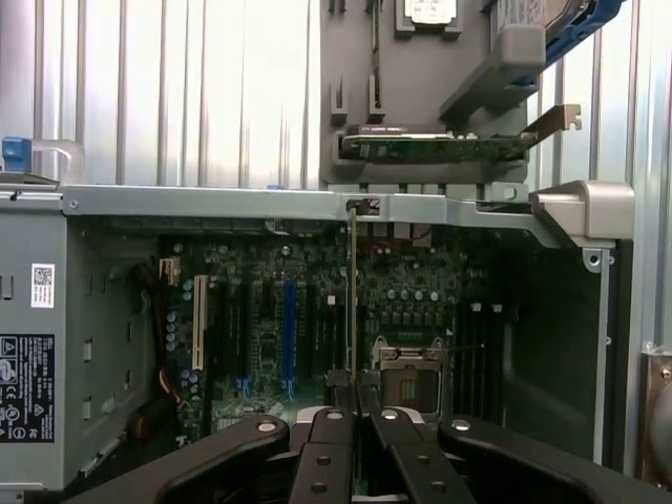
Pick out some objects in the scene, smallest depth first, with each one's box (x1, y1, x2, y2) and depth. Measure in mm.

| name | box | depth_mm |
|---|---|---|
| green computer motherboard | [162, 224, 501, 441] | 390 |
| gray plastic holder | [330, 79, 348, 127] | 392 |
| gray plastic holder | [395, 0, 464, 40] | 393 |

